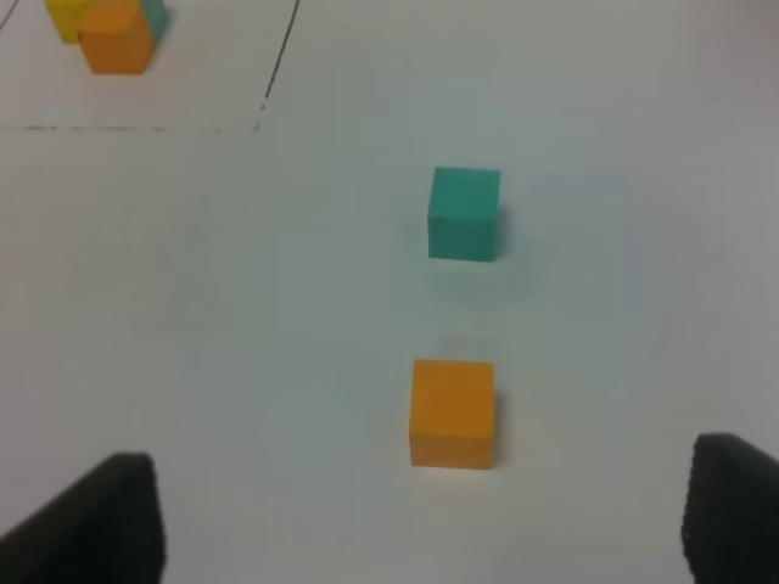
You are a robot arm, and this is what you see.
Q: Left or right: where is the orange cube at 453,413 relative to the jaws?
A: right
Q: How far ahead along the tool axis is the orange cube at 453,413 from the TCP? Round it.
A: 20 cm
